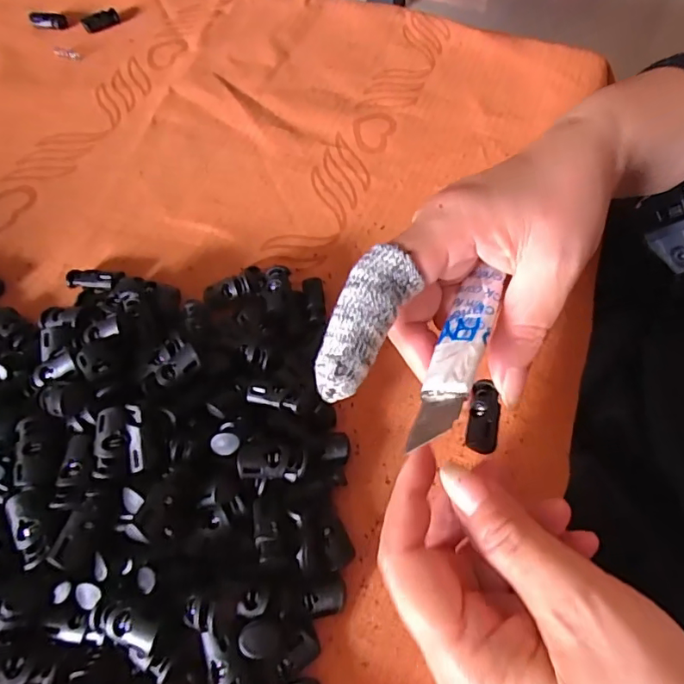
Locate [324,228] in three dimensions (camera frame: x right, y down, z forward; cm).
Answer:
(-0.9, -6.8, 30.0)

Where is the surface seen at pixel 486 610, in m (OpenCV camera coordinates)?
(0.046, 0.081, 0.166)

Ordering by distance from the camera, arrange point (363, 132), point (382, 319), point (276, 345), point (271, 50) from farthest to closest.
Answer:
point (271, 50), point (363, 132), point (276, 345), point (382, 319)

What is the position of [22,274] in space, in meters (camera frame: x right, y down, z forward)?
(-0.172, -0.040, 0.308)

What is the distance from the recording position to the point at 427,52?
0.356 meters

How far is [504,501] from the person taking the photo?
0.577ft

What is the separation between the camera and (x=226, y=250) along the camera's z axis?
0.990 feet

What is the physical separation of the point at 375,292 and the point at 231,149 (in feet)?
0.698

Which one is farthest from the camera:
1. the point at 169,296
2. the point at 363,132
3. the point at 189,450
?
the point at 363,132

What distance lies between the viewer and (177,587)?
21.1cm

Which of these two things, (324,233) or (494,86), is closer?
(324,233)

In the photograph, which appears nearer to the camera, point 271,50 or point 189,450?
point 189,450

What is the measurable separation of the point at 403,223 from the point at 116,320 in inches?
6.16

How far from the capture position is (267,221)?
0.306 meters

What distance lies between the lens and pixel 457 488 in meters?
0.182

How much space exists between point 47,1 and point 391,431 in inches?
17.72

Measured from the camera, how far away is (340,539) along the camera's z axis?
22.3cm

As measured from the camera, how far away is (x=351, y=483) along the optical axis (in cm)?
24.1

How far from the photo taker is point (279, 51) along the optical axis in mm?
372

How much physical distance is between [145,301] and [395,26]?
0.934 ft

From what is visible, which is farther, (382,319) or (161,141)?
(161,141)

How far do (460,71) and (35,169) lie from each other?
292mm

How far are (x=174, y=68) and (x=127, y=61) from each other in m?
0.037
